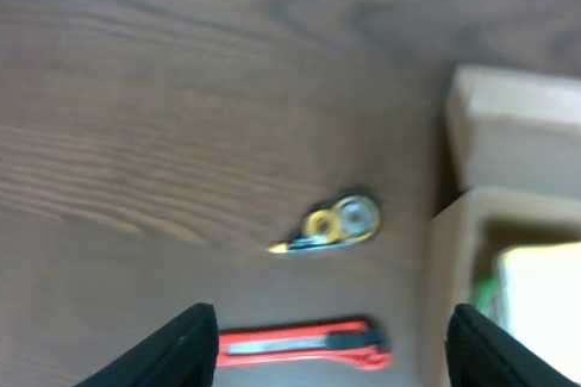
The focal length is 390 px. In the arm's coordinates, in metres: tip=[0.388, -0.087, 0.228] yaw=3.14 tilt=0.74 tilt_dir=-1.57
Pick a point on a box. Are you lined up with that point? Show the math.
Box: at (570, 178)
Spot straight below the gripper: (327, 308)
Gap right in the image ≈ 0.169 m
Gap up in the image ≈ 0.088 m
Image right, in the arm's axes = (cos(yaw), sin(yaw)) = (cos(3.14), sin(3.14)) = (-1.000, 0.002)
Image up, in the arm's axes = (-sin(yaw), cos(yaw)) = (-0.002, -1.000)
Move = gap right * image right + gap up * image up = 0.169 * (-1.000, 0.002) + 0.088 * (-0.002, -1.000) = (-0.169, -0.088) m
New position = tip + move = (0.388, -0.087) + (-0.169, -0.088) = (0.219, -0.175) m
Distance to move = sqrt((-0.169)^2 + (-0.088)^2) = 0.191 m
Lined up (within 0.02 m)? 0.191 >= 0.02, so no
